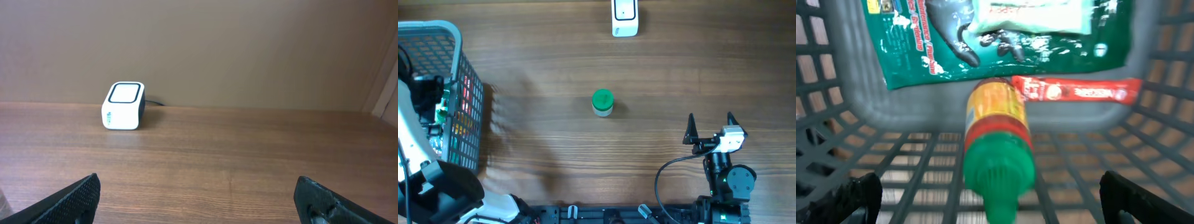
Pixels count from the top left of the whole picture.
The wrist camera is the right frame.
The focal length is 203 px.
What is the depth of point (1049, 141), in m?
0.24
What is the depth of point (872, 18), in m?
0.20
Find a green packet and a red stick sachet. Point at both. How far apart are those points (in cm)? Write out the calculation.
Green packet: pixel (920, 56), depth ≈ 22.0 cm
Red stick sachet: pixel (1076, 92), depth ≈ 24.0 cm
Offset across the image ≈ 18.3 cm
Depth offset = 24.0 − 22.0 = 2.0 cm
Total distance = √(offset across the image² + depth offset²) = √(18.3² + 2.0²) = 18.4 cm
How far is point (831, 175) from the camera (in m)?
0.17
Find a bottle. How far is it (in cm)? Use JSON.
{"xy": [996, 127], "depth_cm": 12.2}
